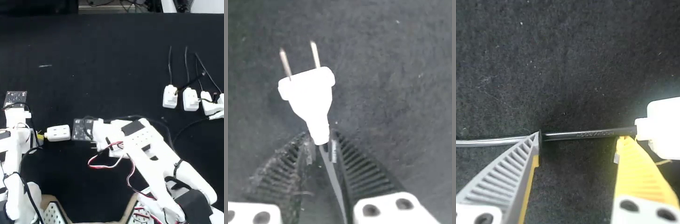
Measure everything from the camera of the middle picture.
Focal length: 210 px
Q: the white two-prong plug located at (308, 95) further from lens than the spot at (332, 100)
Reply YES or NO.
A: NO
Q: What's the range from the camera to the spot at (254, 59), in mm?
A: About 112 mm.
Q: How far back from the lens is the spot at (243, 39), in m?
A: Depth: 0.108 m.
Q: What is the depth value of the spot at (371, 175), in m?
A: 0.091 m or so.
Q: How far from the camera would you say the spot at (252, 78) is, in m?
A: The spot at (252, 78) sits about 0.116 m away.
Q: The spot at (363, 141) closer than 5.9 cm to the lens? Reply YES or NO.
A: NO
